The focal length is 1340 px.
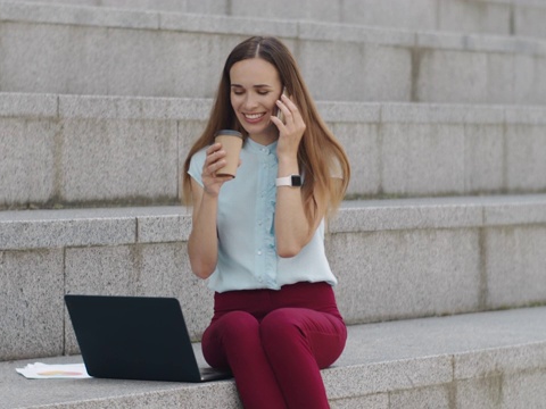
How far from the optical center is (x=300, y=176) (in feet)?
17.8

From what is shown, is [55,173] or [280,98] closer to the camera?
[280,98]

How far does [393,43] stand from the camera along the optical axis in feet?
30.5

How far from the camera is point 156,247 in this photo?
632 centimetres

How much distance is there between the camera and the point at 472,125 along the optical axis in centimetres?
891

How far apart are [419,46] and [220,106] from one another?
4206mm

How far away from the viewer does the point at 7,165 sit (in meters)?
6.72

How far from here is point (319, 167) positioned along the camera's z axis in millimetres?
5425

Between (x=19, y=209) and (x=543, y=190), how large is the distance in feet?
13.9

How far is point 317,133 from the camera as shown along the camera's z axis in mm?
5483

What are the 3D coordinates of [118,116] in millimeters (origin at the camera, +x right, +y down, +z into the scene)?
(-815, -466, 7095)

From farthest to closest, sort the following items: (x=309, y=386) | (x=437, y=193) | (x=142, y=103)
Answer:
1. (x=437, y=193)
2. (x=142, y=103)
3. (x=309, y=386)

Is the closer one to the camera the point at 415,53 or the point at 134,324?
the point at 134,324

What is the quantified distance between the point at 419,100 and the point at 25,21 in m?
3.16

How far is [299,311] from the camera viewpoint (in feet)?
17.0

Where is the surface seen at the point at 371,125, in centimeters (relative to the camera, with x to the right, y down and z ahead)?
(60, -48, 822)

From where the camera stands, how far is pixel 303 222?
5.30m

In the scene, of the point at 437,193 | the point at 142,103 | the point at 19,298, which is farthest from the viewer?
the point at 437,193

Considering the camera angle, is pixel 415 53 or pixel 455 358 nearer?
pixel 455 358

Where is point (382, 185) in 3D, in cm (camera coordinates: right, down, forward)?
(68, -12, 832)

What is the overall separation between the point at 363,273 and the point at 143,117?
4.72 ft

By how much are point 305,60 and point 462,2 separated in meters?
2.52

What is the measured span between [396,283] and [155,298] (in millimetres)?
2685
